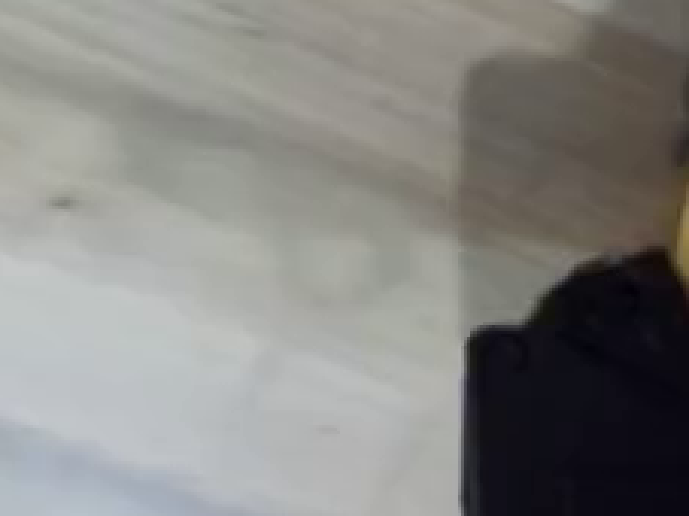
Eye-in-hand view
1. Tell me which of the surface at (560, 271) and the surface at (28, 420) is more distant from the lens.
surface at (28, 420)
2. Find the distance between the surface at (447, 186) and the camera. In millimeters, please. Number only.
204
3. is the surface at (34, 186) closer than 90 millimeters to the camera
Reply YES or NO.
NO
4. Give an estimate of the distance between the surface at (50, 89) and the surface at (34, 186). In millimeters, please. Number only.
22
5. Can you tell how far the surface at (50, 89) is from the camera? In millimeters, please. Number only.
203
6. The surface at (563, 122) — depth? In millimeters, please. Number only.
193
